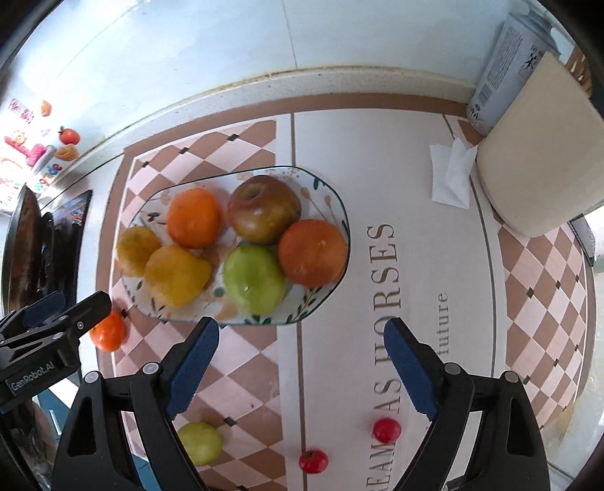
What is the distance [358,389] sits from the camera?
201 millimetres

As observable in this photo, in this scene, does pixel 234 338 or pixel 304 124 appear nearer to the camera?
pixel 234 338

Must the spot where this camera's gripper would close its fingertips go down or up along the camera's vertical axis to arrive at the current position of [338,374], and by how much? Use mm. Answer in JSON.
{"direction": "down", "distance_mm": 80}

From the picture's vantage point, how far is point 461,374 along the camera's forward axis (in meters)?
0.06

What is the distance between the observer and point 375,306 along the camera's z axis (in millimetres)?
216

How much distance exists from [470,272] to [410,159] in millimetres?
150

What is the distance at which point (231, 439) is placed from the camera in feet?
0.67

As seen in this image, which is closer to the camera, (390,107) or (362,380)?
(362,380)

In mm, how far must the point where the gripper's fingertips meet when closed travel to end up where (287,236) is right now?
73

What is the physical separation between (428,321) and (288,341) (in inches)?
5.66

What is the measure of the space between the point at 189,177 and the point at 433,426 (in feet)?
1.11

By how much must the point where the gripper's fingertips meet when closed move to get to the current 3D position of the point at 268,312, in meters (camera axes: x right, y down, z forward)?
(-0.030, 0.014, 0.076)

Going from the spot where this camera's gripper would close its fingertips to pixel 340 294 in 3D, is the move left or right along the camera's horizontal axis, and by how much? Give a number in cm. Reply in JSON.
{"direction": "right", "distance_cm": 3.8}

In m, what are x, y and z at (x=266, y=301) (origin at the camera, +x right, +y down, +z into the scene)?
(-0.028, 0.036, 0.185)

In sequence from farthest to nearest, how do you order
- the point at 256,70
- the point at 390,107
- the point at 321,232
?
1. the point at 390,107
2. the point at 256,70
3. the point at 321,232

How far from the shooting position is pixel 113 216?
0.960ft

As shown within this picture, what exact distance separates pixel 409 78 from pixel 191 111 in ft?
1.08

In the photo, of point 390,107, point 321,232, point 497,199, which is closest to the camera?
point 321,232

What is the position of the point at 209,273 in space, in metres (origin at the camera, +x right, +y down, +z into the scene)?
(-0.093, 0.017, 0.226)

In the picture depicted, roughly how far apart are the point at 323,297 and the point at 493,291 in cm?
20.3

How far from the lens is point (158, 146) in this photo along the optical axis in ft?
1.01

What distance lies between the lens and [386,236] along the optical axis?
9.01 inches

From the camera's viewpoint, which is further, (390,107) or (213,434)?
(390,107)

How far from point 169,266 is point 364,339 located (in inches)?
7.69

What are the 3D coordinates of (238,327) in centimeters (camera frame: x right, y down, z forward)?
(-6.5, 7.4, 23.0)

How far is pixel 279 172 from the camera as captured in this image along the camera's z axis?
0.23 m

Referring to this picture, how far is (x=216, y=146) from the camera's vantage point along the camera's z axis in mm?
284
